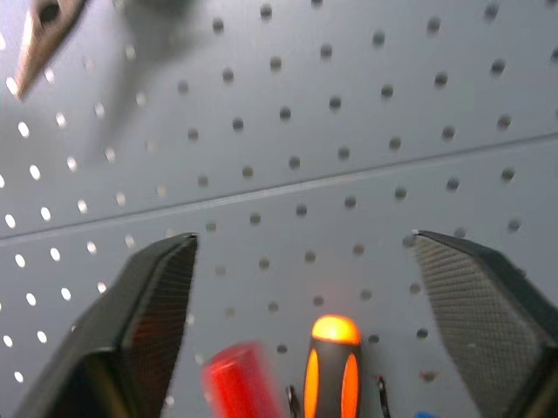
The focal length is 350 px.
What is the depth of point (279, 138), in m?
0.174
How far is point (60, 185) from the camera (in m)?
0.188
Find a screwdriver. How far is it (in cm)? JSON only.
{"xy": [332, 380], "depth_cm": 15.7}
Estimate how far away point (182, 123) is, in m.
0.178
